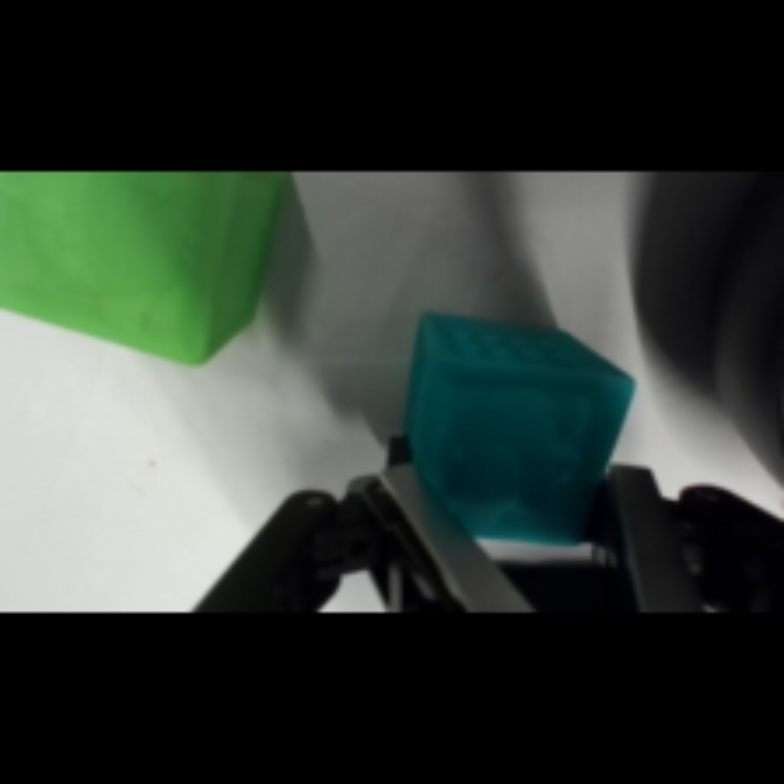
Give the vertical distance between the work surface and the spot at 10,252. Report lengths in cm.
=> 5.2cm
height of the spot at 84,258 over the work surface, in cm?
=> 5.1cm
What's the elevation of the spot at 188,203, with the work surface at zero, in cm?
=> 5.0cm
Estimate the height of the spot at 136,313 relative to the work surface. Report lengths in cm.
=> 5.1cm
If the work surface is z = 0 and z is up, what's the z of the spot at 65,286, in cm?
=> 5.1cm
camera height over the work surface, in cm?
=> 15.9cm
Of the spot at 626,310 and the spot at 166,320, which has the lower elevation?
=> the spot at 626,310
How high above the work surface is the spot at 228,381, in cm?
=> 0.0cm
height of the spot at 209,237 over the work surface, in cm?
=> 4.9cm
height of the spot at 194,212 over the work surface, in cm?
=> 5.0cm
